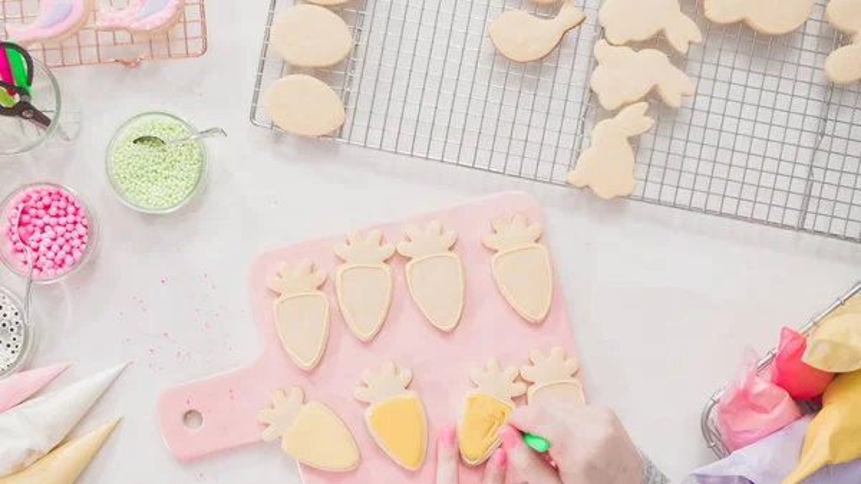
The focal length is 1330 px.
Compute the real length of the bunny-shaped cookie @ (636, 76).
Looks like 8 centimeters.

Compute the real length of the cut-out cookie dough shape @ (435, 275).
Looks like 9 centimeters.

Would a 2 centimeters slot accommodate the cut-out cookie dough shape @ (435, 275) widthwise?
No.

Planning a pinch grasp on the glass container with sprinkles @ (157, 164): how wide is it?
Maybe 9 centimeters.

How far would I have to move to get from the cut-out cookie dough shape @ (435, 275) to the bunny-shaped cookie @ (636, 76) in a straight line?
About 24 centimeters.

